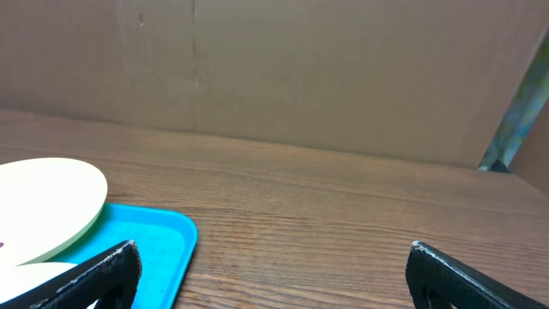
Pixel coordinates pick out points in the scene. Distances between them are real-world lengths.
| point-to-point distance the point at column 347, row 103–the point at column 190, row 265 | 17 inches |
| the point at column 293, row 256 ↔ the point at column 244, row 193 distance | 6 inches |
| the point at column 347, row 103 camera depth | 23 inches |
